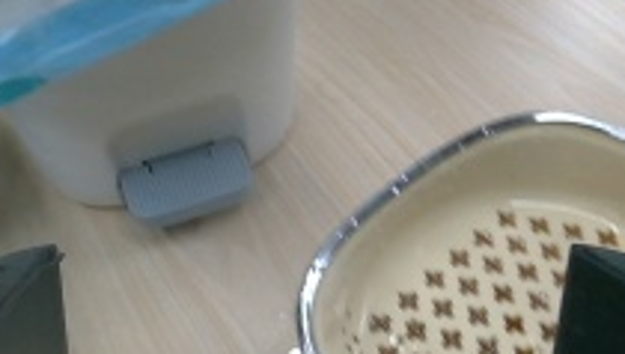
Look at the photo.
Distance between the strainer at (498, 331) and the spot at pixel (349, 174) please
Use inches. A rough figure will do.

~7 inches

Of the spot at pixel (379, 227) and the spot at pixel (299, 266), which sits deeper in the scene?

the spot at pixel (299, 266)

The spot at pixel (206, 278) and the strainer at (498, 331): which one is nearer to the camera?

the strainer at (498, 331)

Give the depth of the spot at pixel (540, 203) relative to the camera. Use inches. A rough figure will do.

~9 inches

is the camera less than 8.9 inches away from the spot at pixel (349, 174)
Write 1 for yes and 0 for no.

0

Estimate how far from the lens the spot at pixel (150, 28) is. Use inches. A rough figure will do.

~9 inches

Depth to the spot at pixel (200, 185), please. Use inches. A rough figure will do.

~13 inches

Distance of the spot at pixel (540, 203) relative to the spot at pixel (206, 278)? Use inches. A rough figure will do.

~7 inches

